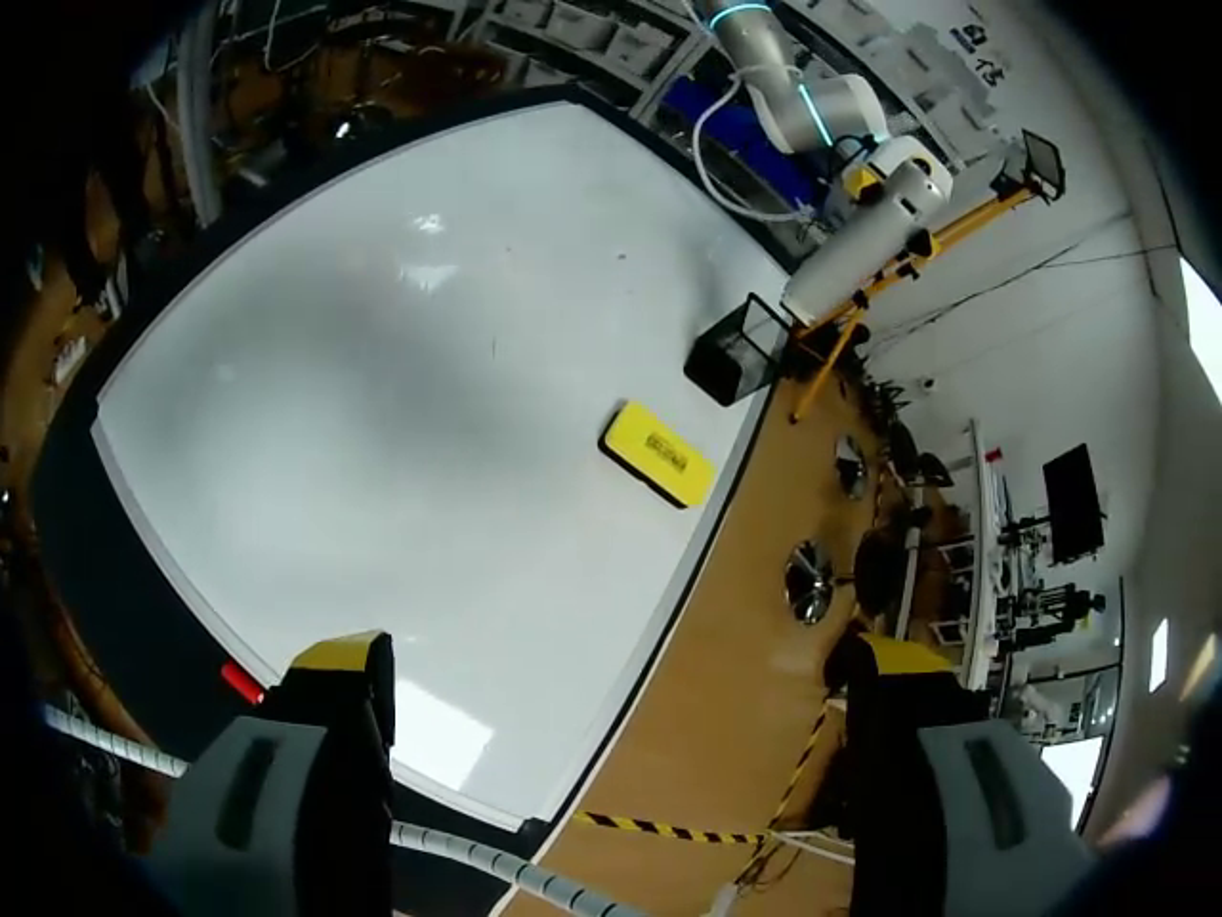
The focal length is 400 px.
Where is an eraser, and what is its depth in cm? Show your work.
Pixel: (659, 453)
Endpoints: (611, 420), (708, 492)
Size in pixels = √((708 - 611)² + (492 - 420)²) = 121 px
Physical size ≈ 11.4 cm
Depth = focal length × physical size / size in pixels = 400 × 11.4 / 121 = 37.7 cm
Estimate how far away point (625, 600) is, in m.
0.336
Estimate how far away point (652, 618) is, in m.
0.344
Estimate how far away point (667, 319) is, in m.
0.452
